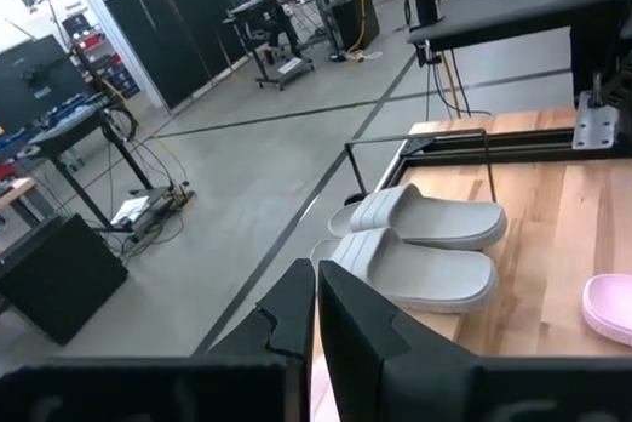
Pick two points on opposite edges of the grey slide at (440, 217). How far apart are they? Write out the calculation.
Physical size ~ 24.9 cm
Opposite edges: (343, 207), (506, 225)
Size in pixels = sqrt((506 - 343)**2 + (225 - 207)**2) = 164 px
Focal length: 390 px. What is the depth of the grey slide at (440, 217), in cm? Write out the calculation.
Distance = focal length * physical size / size in pixels = 390 * 24.9 / 164 = 59.2 cm
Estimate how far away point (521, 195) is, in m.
0.629
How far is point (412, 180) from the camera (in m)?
0.791
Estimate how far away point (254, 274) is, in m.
2.377
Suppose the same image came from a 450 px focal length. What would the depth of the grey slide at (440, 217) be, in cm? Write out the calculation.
Distance = focal length * physical size / size in pixels = 450 * 24.9 / 164 = 68.3 cm
